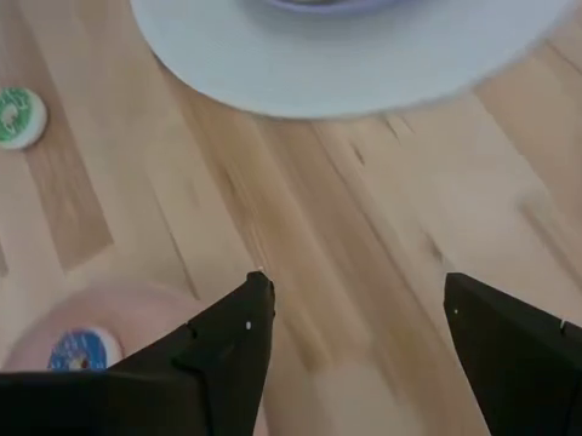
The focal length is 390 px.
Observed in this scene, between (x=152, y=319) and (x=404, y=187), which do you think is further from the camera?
(x=152, y=319)

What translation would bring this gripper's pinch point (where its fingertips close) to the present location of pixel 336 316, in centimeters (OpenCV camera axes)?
(0.8, 4.0, 12.8)

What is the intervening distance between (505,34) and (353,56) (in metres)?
0.10

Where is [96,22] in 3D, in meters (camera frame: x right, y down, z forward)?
(-0.164, -0.166, 0.347)

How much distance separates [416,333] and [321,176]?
0.370 ft

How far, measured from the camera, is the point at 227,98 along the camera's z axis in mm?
288

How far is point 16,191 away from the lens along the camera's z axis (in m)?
0.33

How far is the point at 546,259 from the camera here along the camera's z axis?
0.677 feet

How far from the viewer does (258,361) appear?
91 mm

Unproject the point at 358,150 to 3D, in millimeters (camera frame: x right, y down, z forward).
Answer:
(44, -44, 253)

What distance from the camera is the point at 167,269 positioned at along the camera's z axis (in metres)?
0.28

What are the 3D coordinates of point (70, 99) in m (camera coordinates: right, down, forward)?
(-0.179, -0.097, 0.337)

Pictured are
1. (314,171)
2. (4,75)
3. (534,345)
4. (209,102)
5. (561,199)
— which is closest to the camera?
(534,345)

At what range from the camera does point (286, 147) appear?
0.27m

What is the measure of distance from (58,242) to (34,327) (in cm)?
6.7

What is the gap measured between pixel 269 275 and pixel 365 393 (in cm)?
9.0

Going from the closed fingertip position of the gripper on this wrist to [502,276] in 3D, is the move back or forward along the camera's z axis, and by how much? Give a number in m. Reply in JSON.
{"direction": "forward", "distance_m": 0.104}

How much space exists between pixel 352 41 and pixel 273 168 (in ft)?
0.34

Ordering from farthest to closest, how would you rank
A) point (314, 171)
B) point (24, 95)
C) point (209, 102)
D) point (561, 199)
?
point (24, 95)
point (209, 102)
point (314, 171)
point (561, 199)

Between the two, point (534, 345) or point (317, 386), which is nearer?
point (534, 345)

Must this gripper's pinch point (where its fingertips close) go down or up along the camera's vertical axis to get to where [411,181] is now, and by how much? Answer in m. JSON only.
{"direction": "up", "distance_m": 0.042}

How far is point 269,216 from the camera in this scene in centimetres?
26.2

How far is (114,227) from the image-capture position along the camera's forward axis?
29.8 centimetres

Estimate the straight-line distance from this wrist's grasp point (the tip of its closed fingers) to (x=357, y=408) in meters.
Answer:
0.15

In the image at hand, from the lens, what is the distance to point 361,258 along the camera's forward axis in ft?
0.78

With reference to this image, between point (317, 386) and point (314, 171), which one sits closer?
point (317, 386)
